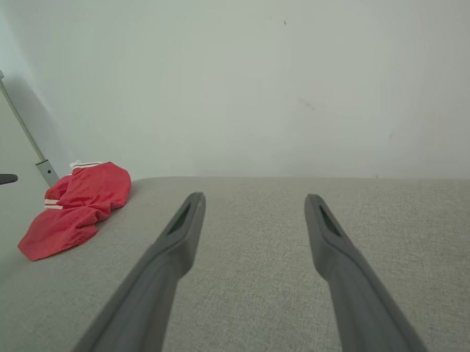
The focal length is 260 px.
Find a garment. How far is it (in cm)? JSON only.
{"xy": [83, 207], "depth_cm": 37.1}
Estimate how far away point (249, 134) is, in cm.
63.0
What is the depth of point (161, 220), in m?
0.350
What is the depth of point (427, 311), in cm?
16.4
